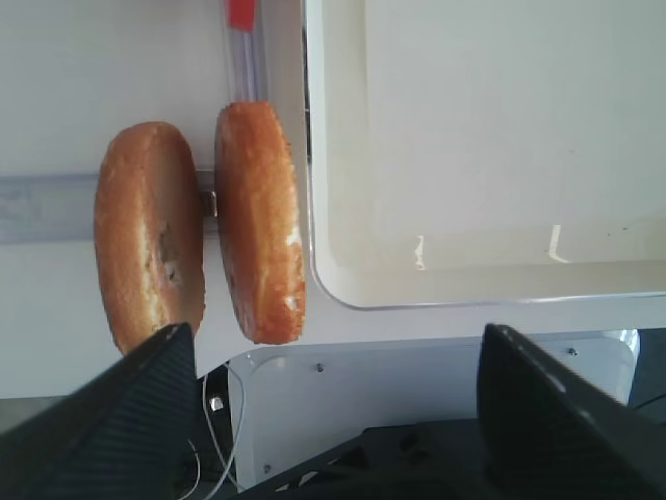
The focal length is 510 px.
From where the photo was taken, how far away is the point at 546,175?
268 mm

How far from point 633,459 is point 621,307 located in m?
0.263

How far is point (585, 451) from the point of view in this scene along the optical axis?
0.074m

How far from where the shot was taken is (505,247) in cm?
28.1

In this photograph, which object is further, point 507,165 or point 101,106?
point 507,165

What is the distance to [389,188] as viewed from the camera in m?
0.264

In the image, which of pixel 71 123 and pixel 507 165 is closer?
pixel 71 123

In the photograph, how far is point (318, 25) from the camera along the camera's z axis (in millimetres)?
225

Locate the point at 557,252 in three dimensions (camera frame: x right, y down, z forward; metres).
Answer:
(0.124, 0.014, 0.284)

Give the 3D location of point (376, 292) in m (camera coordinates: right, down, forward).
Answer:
(0.022, 0.034, 0.268)

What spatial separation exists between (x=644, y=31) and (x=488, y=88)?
78 millimetres

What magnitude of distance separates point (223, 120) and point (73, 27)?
9.6 centimetres

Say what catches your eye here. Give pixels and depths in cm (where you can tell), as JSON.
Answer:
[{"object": "cream tray", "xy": [343, 281], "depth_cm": 26.8}, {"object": "clear rack", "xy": [42, 206]}]

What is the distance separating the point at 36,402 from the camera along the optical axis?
29.3 centimetres

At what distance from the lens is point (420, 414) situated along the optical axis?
565 mm

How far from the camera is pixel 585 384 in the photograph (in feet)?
0.292

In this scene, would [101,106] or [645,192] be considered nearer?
[101,106]

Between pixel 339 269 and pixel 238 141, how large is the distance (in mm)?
118
